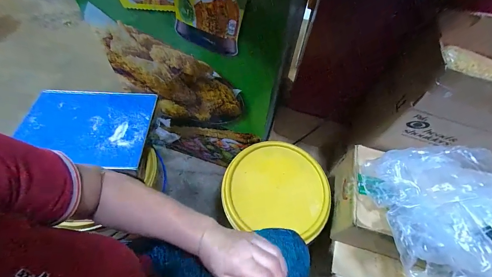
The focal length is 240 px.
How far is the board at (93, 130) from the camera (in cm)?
62.3
